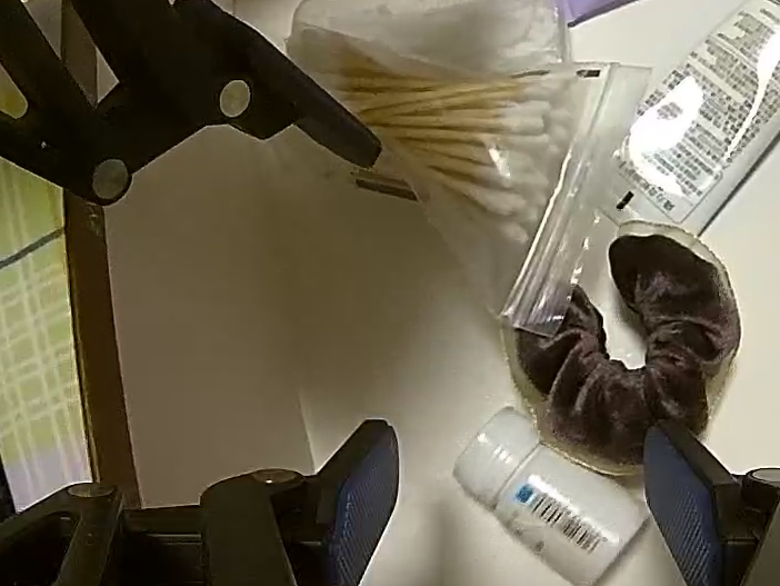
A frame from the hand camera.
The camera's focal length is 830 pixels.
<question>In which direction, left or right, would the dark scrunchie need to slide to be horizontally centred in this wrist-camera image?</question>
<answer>left</answer>
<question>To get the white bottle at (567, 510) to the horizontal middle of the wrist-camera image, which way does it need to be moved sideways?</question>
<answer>left</answer>
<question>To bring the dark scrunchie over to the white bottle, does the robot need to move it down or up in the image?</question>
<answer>down</answer>
